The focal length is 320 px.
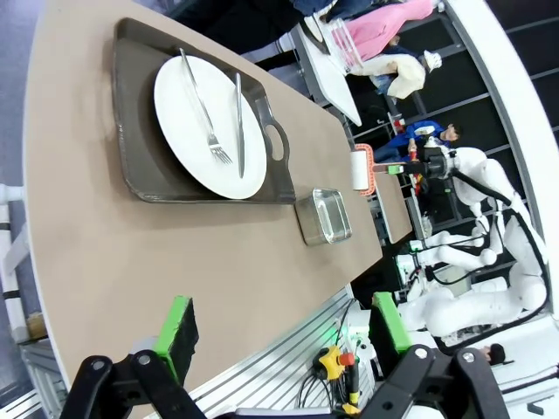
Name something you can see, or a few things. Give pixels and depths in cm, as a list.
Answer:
- plate [210, 127]: 47.7 cm

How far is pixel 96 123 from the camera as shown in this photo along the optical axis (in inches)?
12.57

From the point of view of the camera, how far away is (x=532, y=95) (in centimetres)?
326.2

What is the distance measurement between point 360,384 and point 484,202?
13.347ft

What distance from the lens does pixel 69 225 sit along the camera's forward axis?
0.869 feet

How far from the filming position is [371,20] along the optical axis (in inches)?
73.34

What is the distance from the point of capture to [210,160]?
46.6 centimetres

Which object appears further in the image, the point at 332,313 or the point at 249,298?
the point at 332,313

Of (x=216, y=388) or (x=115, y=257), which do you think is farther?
(x=216, y=388)

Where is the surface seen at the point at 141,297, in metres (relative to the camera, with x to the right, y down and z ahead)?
(-0.149, 0.090, 0.315)

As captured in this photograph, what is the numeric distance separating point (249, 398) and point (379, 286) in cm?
161.7

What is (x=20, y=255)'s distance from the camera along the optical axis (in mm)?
725

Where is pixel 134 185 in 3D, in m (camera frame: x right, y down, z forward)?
(-0.170, -0.034, 0.347)

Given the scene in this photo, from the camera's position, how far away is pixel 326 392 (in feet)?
2.747

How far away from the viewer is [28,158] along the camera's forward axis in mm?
237

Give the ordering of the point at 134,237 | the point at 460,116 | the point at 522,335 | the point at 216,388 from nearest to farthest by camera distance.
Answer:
the point at 134,237 < the point at 216,388 < the point at 522,335 < the point at 460,116

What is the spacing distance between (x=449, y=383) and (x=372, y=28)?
2.333m

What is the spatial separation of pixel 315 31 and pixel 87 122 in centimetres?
138.6
